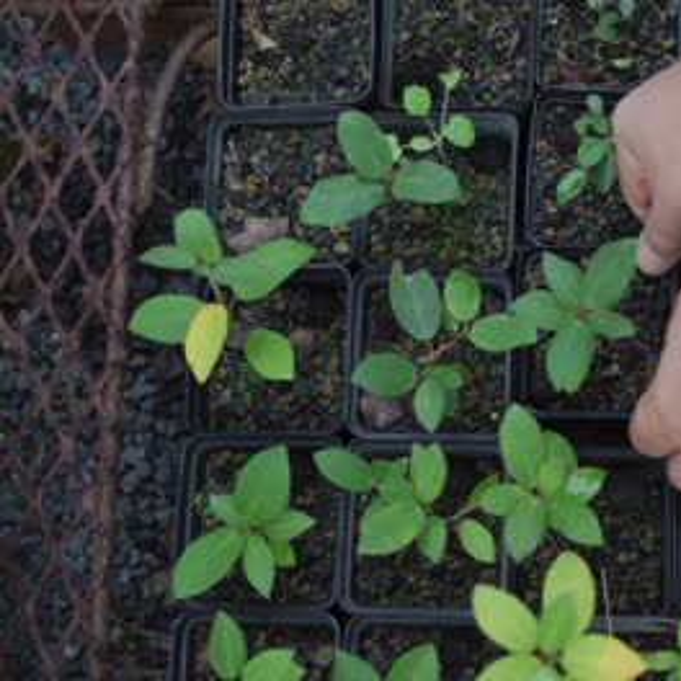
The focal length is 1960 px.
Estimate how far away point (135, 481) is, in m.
1.111
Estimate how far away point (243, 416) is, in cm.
95.7
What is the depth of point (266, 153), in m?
0.991
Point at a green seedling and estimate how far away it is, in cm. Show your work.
Position in the image: (223, 303)
Edge pixels: (158, 246), (292, 362)
Span in the image = √((292 - 158)² + (362 - 246)²) = 177 px
True span ≈ 7.9 cm
Distance from the camera = focal length × true span / span in the image = 1960 × 7.9 / 177 = 87.5 cm
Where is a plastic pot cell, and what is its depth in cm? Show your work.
Position in the image: (439, 349)
Edge pixels: (354, 321), (501, 416)
Span in the image = √((501 - 354)² + (416 - 321)²) = 175 px
True span ≈ 8.5 cm
Distance from the camera = focal length × true span / span in the image = 1960 × 8.5 / 175 = 95.2 cm
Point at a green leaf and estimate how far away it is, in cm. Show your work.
Position in the image: (261, 269)
Edge pixels: (223, 285), (313, 248)
Span in the image = √((313 - 223)² + (285 - 248)²) = 97 px
True span ≈ 4.3 cm
Distance from the camera = focal length × true span / span in the image = 1960 × 4.3 / 97 = 86.9 cm
